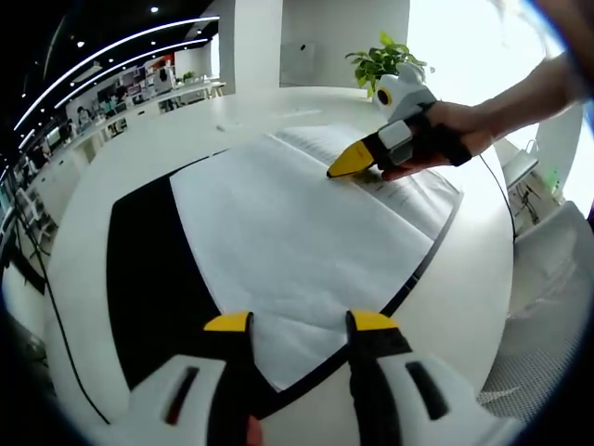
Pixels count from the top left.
Can you measure the blank page @ 288,224 to the spot at 337,281? No need to be exact. 3 inches
Can you measure the spot at 148,174 to the spot at 304,59? No need to be exact. 133 inches
Can you measure the spot at 335,86 to the spot at 285,104? No need to be exact. 100 inches
Can you measure the spot at 425,180 to the spot at 421,251? No need to be exact. 6 inches
Checking: how far is the blank page @ 288,224 from my camera right now? No need to be exact. 7 inches
Find how much deeper the spot at 304,59 is than the spot at 337,281 in this image. No need to be exact. 88 inches
Is the spot at 335,86 further back in the scene than the spot at 421,251? yes
depth of the spot at 285,104
No need to be exact. 22 inches
